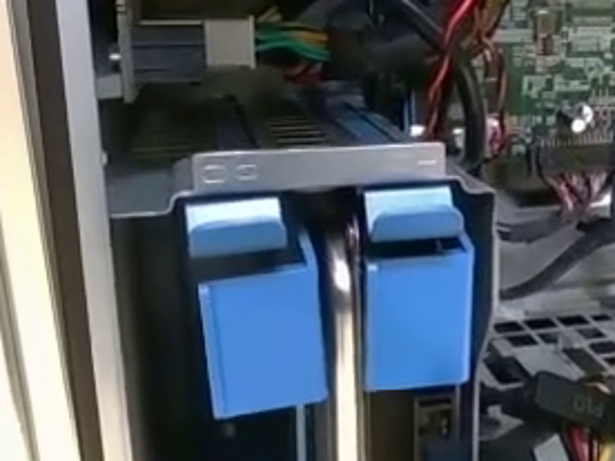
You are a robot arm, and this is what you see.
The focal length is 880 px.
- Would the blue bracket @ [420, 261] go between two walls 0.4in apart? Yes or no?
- No
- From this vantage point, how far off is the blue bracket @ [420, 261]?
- About 16.2cm
